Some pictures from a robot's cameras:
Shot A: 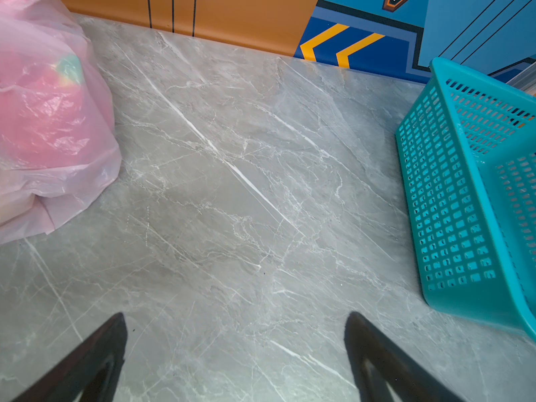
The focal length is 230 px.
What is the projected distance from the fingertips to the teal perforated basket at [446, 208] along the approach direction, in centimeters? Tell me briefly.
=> 16.6cm.
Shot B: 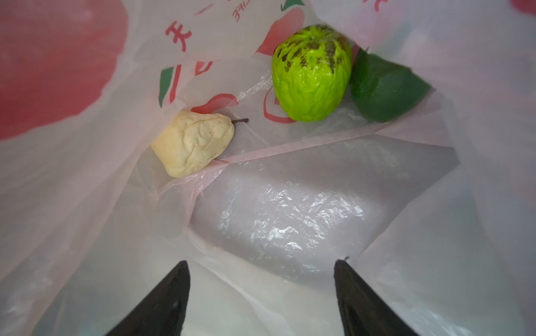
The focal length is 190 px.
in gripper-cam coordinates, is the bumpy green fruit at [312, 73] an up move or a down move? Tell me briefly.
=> Up from the camera's view.
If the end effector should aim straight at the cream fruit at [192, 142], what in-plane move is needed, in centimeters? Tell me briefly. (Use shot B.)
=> 7.0cm left and 1.7cm up, roughly.
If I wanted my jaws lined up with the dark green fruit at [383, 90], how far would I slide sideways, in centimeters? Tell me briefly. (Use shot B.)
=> Roughly 9.6cm right for the dark green fruit at [383, 90].
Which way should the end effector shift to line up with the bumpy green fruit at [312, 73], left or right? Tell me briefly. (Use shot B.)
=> Confirmed: right.
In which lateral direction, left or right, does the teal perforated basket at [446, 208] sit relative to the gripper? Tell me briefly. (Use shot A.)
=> Confirmed: right.
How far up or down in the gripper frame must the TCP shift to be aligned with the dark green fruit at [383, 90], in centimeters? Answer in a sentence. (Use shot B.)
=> Move 6.9cm up.
